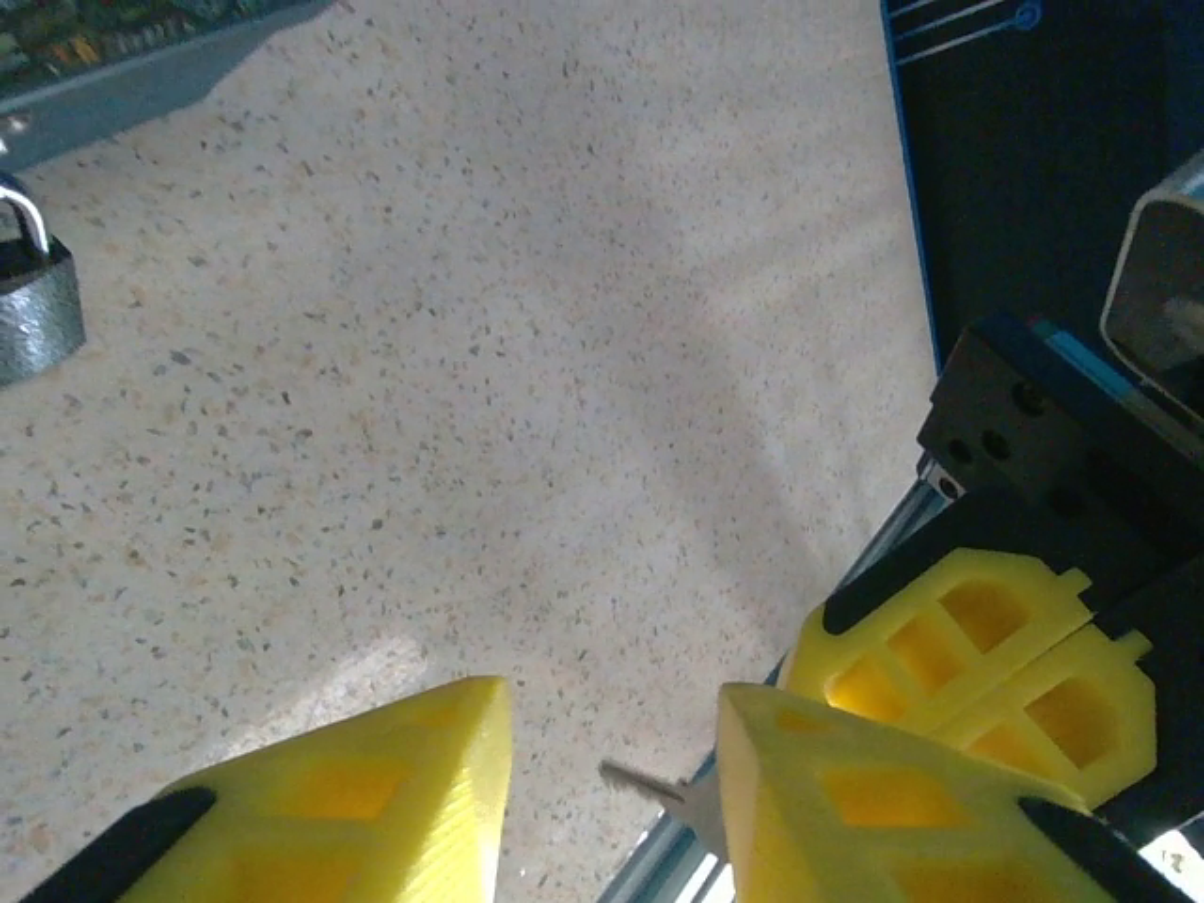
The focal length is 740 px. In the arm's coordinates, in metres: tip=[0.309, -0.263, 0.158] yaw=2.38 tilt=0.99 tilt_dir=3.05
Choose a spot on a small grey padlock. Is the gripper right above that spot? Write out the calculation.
Small grey padlock: at (40, 290)
Going straight down, the gripper lands at: (184, 608)
Error right in the image ~ -0.040 m
Error up in the image ~ 0.070 m
Image right, in the arm's axes = (cos(yaw), sin(yaw)) = (cos(2.38), sin(2.38)) = (-0.724, 0.690)
Image up, in the arm's axes = (-sin(yaw), cos(yaw)) = (-0.690, -0.724)
Move = error right * image right + error up * image up = -0.040 * (-0.724, 0.690) + 0.070 * (-0.690, -0.724) = (-0.019, -0.078) m
Target = tip + move = (0.309, -0.263) + (-0.019, -0.078) = (0.290, -0.341) m
Distance to move = sqrt((-0.019)**2 + (-0.078)**2) = 0.080 m
Lined up (within 0.02 m)? 0.080 >= 0.02, so no
